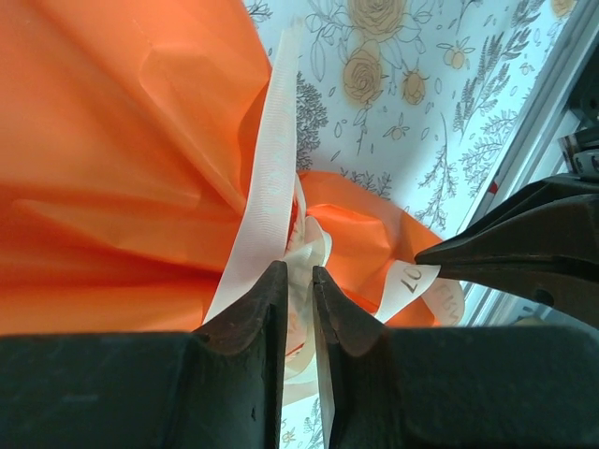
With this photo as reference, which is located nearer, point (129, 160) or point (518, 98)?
point (129, 160)

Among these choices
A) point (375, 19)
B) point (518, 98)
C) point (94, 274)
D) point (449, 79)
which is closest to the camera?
point (94, 274)

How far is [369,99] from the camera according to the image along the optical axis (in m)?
0.222

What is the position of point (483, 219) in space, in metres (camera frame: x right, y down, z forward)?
(0.104, -0.003, 0.203)

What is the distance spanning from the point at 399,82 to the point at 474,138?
82 millimetres

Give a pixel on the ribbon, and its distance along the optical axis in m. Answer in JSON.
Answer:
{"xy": [267, 179], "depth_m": 0.141}

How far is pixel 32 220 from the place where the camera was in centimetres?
14.0

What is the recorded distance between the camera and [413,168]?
0.252m

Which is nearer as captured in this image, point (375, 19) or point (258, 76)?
point (258, 76)

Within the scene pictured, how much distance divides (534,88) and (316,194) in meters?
0.219

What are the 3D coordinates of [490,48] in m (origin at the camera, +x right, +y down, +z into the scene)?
(0.133, -0.121, 0.247)

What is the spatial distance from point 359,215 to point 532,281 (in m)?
0.077

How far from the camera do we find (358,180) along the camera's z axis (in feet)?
0.776

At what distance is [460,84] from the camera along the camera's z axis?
24.6 cm

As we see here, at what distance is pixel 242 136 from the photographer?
14.2cm

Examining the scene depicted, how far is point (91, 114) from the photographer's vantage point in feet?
0.434

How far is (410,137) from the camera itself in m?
0.242

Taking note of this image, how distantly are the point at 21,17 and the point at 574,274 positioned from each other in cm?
20.2
